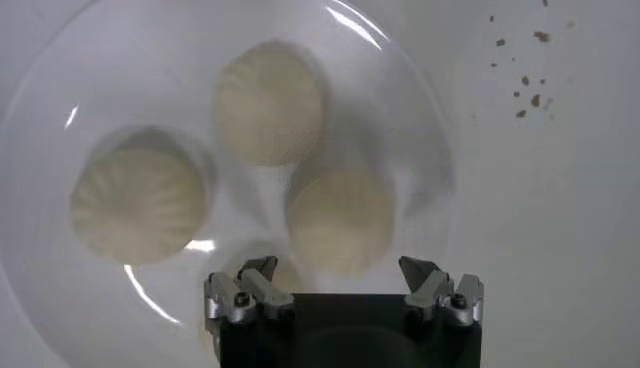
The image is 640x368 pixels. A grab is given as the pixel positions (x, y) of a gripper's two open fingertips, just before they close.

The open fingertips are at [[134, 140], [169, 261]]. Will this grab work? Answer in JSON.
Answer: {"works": true}

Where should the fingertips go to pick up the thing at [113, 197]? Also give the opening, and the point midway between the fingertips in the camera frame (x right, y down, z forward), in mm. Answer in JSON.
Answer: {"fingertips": [[129, 141], [171, 261]], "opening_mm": 90, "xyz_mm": [-123, 12, 232]}

